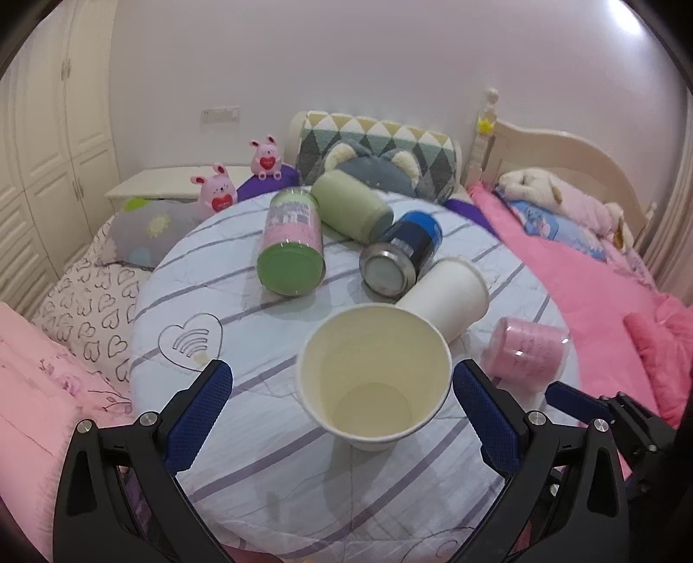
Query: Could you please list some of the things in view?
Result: Cups, cans, pink toys, pillows, beds, a wardrobe and a gripper
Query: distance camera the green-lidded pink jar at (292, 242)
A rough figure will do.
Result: Approx. 0.23 m
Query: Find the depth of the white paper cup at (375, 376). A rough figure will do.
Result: Approx. 0.18 m
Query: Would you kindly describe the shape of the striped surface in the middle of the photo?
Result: The striped surface looks round.
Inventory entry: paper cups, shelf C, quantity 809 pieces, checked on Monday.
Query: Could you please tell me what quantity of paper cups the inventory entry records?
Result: The entry records 809 pieces of paper cups.
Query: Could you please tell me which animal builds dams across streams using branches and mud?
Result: The beaver
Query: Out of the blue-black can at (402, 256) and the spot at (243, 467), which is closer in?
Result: The spot at (243, 467)
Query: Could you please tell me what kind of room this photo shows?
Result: A bedroom
